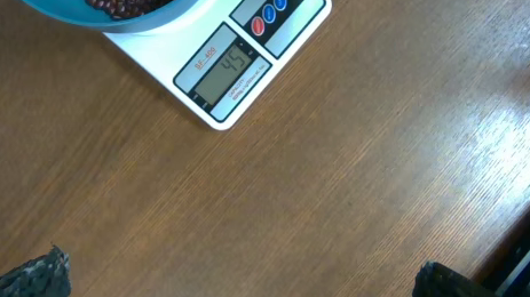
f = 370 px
**Across and up/down, how far is the scale seen at column 215, row 55 from where the TCP is pointing (millimeters)?**
27 millimeters left, then 4 millimeters up

**Find the distance between the scale seen at column 215, row 55 and the camera. [millimeters]**
approximately 314 millimeters

